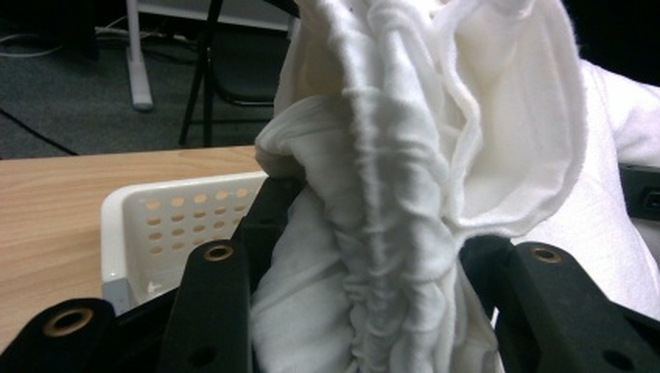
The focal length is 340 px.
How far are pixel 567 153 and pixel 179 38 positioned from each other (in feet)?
6.62

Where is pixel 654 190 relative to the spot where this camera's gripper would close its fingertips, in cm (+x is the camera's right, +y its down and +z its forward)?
(13.5, 0.0, 3.8)

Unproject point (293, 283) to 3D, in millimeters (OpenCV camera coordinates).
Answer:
(-8, 20, 71)

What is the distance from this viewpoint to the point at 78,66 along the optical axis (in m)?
1.46

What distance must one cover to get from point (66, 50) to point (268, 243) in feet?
6.46

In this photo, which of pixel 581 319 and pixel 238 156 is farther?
pixel 238 156

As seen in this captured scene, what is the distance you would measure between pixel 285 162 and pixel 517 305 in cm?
6.2

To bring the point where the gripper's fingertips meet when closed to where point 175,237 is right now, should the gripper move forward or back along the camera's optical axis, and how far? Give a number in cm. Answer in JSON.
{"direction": "forward", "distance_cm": 13.7}

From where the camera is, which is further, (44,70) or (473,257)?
(44,70)

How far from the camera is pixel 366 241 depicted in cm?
6.8

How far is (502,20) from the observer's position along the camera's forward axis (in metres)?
0.07

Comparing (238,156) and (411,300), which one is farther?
(238,156)

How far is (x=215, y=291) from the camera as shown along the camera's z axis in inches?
2.36

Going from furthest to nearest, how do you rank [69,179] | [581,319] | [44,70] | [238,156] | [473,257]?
[44,70] > [238,156] > [69,179] > [473,257] > [581,319]

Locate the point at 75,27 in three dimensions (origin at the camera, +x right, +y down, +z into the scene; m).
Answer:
(-0.934, -0.587, 1.229)

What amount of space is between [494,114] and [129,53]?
1.89 meters

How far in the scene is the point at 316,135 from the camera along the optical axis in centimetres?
8.0

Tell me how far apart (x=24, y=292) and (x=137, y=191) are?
0.357 ft

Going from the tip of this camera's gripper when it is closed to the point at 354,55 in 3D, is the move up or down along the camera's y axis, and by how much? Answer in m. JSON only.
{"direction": "up", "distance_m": 0.027}

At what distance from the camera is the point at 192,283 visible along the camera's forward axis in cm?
6.2

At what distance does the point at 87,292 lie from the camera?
235mm

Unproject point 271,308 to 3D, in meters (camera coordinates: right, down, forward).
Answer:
(-0.012, 0.024, 0.068)

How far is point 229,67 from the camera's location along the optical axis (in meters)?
0.89

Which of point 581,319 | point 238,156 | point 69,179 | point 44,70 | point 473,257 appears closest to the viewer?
point 581,319

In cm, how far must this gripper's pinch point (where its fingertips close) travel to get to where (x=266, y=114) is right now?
145.2

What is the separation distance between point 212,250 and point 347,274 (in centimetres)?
2.9

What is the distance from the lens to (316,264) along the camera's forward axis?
72mm
